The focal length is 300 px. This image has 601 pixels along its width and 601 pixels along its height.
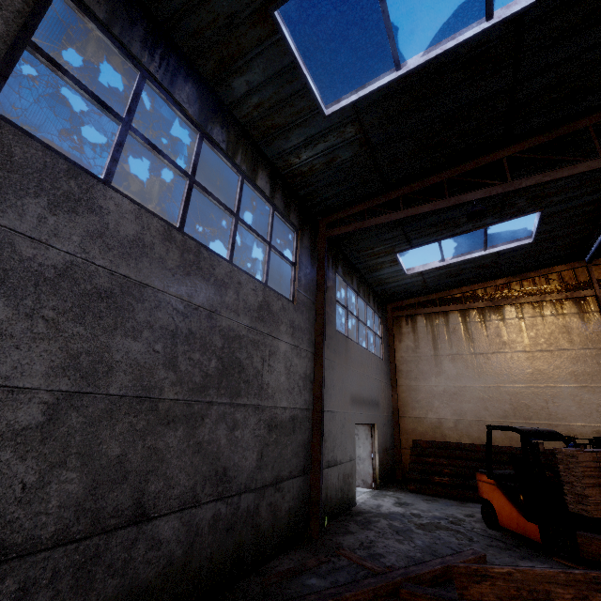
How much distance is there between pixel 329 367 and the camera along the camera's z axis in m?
8.31

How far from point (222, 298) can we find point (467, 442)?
12.2m

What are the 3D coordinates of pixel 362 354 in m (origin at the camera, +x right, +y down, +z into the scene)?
(2.24, 1.97, 10.95)

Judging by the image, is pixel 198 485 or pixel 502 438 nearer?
pixel 198 485

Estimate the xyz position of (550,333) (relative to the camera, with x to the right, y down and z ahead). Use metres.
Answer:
(9.97, 1.33, 11.97)

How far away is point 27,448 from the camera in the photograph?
2.62 m

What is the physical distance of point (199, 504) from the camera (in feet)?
13.4

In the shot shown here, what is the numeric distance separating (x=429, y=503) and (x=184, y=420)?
352 inches

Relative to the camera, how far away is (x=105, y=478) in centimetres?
312

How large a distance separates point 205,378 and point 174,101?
433cm

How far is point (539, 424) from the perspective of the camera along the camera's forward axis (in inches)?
442

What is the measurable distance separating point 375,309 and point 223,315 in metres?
9.60

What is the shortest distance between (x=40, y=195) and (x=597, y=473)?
8706 mm

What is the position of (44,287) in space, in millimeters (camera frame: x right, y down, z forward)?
(-2453, -122, 2881)

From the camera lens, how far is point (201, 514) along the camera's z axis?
4078 mm

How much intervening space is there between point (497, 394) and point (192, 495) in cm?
1252

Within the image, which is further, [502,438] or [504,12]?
[502,438]

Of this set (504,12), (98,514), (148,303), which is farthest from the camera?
(504,12)

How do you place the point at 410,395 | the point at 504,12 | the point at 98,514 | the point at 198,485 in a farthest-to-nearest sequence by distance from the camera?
1. the point at 410,395
2. the point at 504,12
3. the point at 198,485
4. the point at 98,514

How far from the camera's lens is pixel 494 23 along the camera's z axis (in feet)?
15.6

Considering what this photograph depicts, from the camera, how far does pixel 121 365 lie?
3.41m

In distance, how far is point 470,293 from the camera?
13.8m

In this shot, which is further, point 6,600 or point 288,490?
point 288,490
